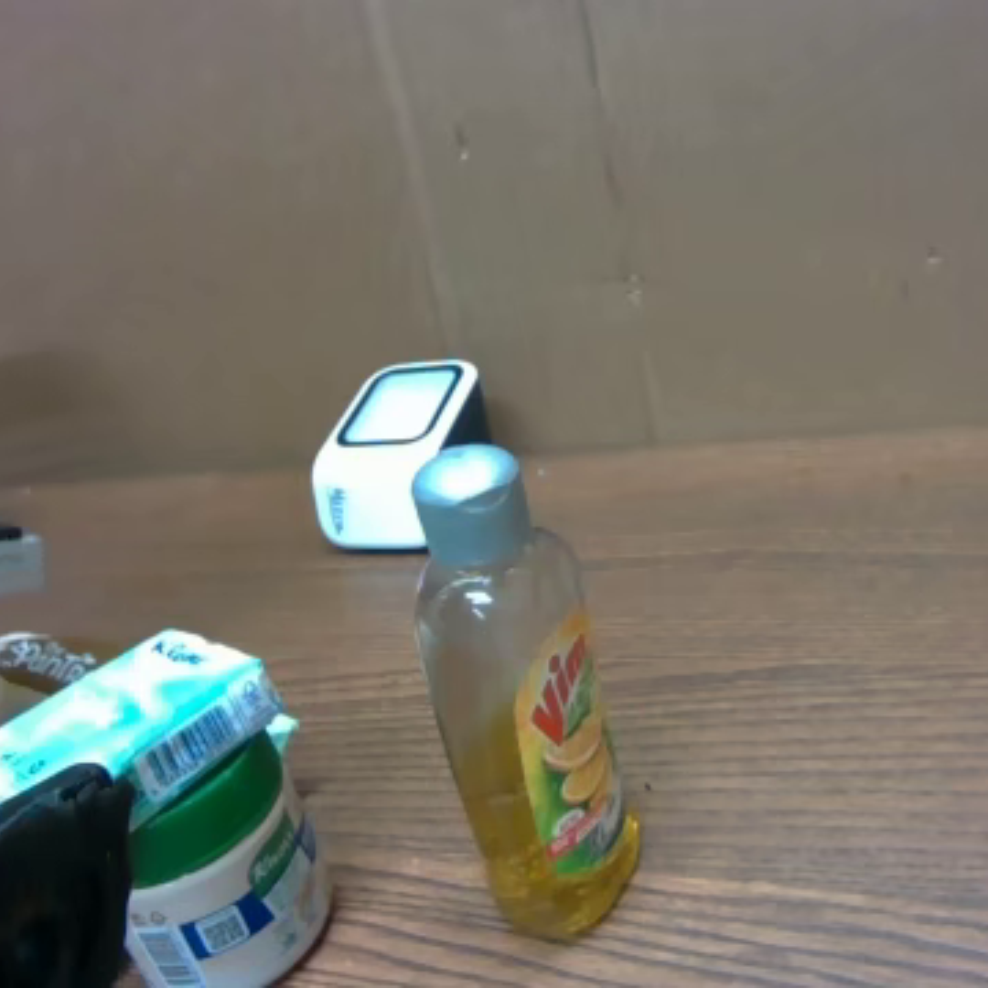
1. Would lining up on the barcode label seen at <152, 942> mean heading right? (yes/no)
No
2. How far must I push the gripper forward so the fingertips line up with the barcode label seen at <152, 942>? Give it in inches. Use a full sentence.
Along the tool axis, the barcode label seen at <152, 942> sits beyond the tool tip by 4.7 inches.
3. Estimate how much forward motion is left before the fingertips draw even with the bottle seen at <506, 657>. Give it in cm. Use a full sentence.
Along where the gripper points, the separation between its tips and the bottle seen at <506, 657> is 13.9 centimetres.
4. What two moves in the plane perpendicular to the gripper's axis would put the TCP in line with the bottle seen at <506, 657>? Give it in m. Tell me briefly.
Shift 0.026 metres left and 0.078 metres down.
